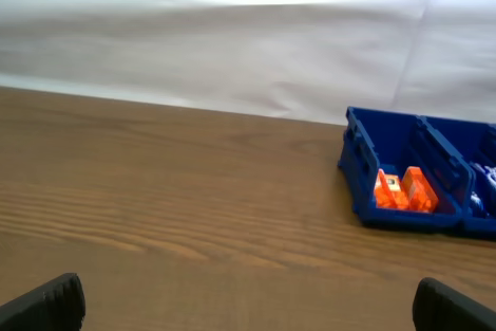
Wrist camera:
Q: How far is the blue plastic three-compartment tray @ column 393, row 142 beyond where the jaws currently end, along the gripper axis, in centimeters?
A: ~38.2 centimeters
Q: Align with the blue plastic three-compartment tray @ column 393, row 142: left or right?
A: right
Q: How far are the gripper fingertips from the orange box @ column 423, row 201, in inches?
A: ~13.3 inches
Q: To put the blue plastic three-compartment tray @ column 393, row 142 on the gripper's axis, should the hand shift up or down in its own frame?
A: down
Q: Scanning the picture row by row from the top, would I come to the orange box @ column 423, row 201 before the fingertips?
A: yes
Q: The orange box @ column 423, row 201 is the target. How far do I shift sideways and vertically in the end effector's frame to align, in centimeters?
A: right 18.1 centimeters, then down 12.0 centimeters
